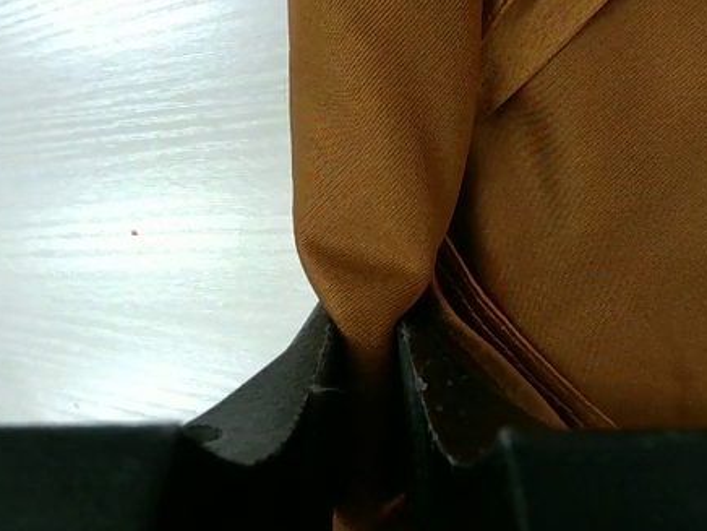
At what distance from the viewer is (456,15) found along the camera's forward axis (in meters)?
0.114

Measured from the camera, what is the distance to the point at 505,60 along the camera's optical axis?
12.5cm

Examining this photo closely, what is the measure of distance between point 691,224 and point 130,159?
0.492 ft

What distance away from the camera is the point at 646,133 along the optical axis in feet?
0.389

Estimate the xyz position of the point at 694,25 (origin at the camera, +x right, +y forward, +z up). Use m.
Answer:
(0.063, 0.112, 0.044)

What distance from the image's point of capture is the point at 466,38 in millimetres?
116

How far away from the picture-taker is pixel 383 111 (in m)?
0.115

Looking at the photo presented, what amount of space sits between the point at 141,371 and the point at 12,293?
6.4cm

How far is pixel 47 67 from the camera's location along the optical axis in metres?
0.197

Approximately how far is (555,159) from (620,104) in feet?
0.053

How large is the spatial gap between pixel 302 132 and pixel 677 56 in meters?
0.072

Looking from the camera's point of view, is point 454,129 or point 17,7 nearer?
point 454,129

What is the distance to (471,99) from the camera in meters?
0.120

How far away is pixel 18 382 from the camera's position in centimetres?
23.6

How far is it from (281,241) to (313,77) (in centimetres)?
5.7

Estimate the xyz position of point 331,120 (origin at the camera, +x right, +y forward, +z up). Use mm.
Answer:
(-4, 119, 27)

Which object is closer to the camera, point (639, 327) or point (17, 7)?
point (639, 327)

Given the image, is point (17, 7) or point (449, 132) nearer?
point (449, 132)

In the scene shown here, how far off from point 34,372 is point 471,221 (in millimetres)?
175

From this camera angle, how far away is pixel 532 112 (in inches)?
4.96

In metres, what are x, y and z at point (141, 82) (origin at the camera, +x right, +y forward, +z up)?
(-0.060, 0.180, 0.052)
